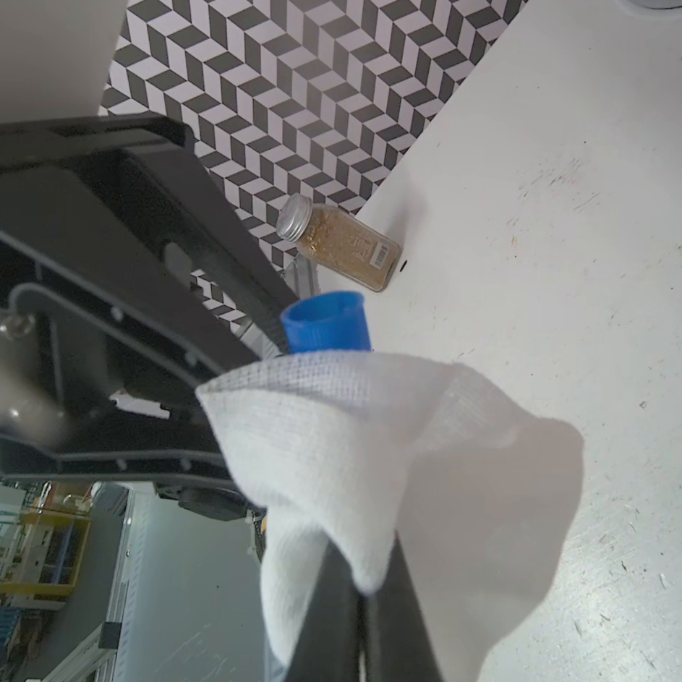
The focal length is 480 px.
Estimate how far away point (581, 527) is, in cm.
24.9
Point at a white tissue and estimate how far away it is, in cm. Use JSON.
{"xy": [304, 413], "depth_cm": 8.2}
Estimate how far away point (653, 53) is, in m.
0.328
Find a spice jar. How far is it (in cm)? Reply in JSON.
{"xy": [333, 239], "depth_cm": 43.6}
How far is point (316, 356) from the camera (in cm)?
8.9
